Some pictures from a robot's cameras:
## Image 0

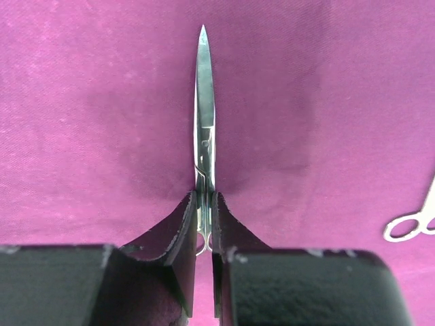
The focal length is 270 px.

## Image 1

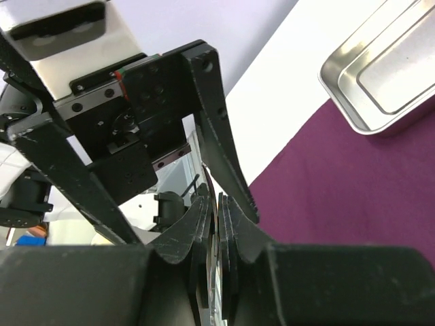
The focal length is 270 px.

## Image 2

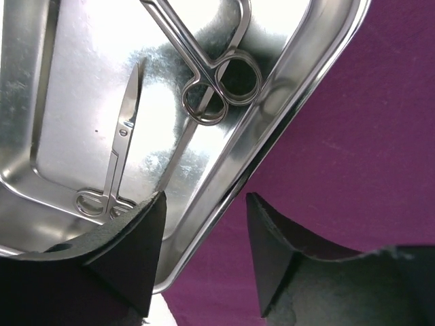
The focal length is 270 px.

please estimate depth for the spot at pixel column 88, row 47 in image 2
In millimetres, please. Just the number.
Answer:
148
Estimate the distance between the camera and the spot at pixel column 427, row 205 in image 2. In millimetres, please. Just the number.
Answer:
193
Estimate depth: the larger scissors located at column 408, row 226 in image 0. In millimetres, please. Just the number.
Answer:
187
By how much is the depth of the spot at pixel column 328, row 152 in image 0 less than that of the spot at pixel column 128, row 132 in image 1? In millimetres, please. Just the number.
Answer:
51
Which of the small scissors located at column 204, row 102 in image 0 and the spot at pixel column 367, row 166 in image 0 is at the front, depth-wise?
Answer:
small scissors located at column 204, row 102 in image 0
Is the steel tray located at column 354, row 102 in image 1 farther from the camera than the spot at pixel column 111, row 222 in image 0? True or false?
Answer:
true
